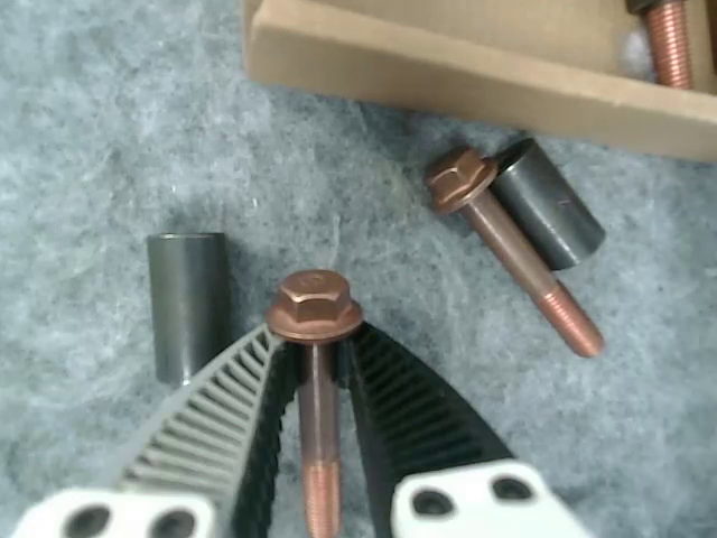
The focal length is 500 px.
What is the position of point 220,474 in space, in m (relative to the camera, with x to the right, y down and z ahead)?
(-0.022, 0.032, 0.081)

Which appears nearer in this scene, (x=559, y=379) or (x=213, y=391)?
(x=213, y=391)

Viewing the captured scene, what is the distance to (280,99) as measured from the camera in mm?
133

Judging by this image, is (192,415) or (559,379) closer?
(192,415)

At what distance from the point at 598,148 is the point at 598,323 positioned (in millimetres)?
55

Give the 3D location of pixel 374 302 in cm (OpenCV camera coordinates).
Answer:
(0.5, 0.8, 14.4)

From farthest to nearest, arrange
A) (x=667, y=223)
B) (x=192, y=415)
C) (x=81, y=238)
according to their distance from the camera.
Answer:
(x=667, y=223) > (x=81, y=238) > (x=192, y=415)

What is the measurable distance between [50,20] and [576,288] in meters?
0.162

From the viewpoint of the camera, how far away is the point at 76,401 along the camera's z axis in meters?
0.127

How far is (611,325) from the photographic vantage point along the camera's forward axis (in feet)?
0.535

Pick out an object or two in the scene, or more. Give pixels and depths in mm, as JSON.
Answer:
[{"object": "short dark sleeve", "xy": [549, 201], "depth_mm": 140}, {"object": "copper-coloured hex-head bolt", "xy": [318, 404], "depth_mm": 123}]

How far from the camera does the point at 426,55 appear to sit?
11.6 centimetres

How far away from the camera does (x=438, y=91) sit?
13.2 centimetres

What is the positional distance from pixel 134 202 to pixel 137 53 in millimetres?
37

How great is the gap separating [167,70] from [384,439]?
0.102 meters

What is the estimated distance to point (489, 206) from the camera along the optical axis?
0.140 m

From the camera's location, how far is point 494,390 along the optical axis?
6.03 inches

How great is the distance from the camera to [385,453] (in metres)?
0.088
